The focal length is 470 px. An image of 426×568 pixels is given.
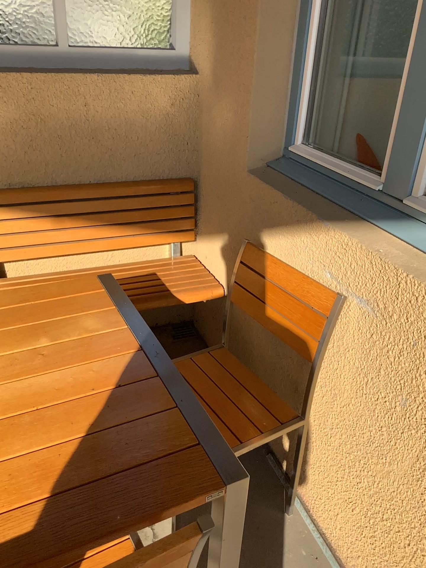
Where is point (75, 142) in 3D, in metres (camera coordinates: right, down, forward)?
(-0.60, -0.60, 2.05)

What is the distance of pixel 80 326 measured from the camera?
1.27 meters

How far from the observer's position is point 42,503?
79 centimetres

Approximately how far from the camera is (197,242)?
2348mm

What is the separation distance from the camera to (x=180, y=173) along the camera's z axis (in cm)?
230

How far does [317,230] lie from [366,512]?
807 mm

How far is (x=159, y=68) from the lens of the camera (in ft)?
6.74

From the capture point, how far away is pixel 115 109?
2043 millimetres

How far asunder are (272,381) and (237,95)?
1.08 m

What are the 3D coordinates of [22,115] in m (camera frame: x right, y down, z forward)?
(-0.78, -0.68, 1.92)

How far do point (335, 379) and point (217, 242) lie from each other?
950 millimetres

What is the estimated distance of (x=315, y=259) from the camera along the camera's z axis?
1398 millimetres

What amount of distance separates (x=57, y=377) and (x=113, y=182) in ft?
4.26

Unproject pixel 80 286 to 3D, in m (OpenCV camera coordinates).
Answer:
(-0.41, 0.01, 1.45)

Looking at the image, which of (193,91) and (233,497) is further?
(193,91)

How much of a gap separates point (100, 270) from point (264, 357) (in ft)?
2.97

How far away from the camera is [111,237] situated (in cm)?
220

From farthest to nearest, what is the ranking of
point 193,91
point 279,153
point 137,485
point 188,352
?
point 188,352 > point 193,91 > point 279,153 > point 137,485

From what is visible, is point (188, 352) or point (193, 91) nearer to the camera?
point (193, 91)

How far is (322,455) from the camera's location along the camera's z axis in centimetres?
152

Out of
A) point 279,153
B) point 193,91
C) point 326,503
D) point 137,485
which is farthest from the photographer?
point 193,91

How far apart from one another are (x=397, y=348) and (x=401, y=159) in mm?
489

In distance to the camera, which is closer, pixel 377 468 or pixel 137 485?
pixel 137 485
